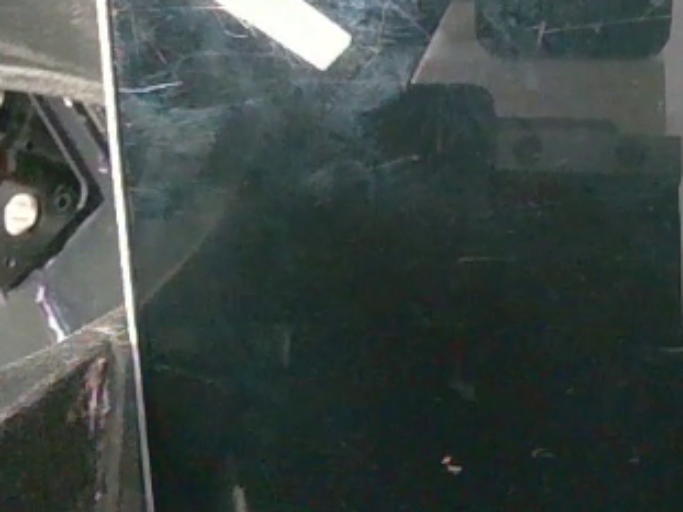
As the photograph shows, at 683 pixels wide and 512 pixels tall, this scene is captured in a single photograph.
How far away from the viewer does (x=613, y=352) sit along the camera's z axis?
0.344ft

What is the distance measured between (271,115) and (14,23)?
0.166 feet

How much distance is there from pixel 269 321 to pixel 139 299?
1.6 cm

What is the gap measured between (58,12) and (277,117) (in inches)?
1.70

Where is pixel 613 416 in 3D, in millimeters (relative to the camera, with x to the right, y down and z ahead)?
(31, 18, 107)

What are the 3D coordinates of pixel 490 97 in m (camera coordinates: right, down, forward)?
(0.016, -0.017, 0.099)

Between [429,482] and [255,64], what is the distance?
0.05m

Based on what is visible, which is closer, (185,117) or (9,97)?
(185,117)

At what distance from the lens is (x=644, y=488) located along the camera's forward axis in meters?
0.11

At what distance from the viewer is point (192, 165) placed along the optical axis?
0.360ft

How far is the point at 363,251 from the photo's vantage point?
0.354ft

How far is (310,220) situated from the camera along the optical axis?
0.11 m

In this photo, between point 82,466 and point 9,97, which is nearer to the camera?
point 82,466

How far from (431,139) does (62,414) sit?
0.05 m

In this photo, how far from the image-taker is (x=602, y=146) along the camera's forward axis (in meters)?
0.10

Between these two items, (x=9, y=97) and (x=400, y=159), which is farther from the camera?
(x=9, y=97)

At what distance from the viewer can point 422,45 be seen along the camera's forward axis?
0.326 ft

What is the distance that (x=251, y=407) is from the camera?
117 mm

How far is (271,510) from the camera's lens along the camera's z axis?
0.12 metres

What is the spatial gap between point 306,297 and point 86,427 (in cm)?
2.7

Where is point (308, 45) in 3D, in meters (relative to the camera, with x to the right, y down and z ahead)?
(-0.003, -0.023, 0.102)
